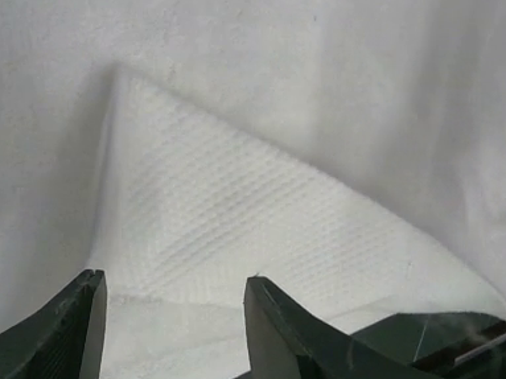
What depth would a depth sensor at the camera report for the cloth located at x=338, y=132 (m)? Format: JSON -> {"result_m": 0.240}
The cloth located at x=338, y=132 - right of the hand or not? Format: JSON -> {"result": true}
